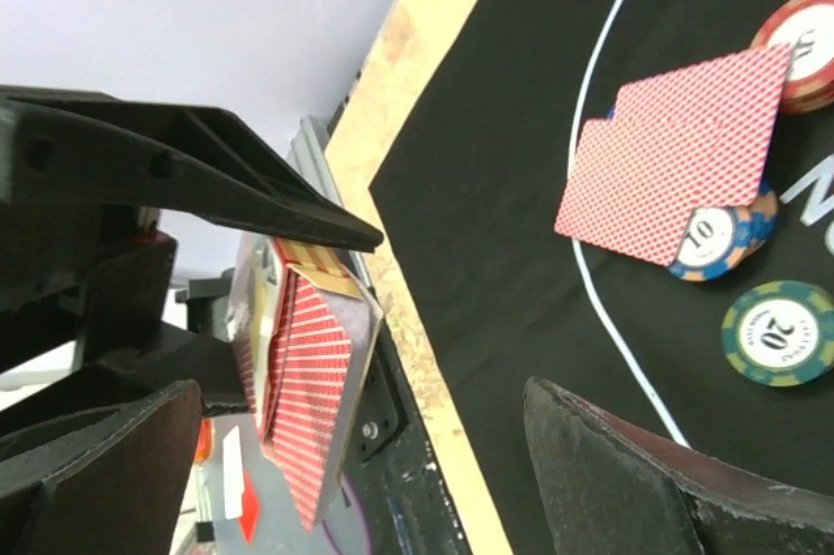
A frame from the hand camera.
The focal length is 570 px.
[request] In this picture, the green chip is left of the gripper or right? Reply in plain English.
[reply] Right, judging by the image.
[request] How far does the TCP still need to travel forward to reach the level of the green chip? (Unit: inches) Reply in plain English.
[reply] That'd be 2.4 inches.
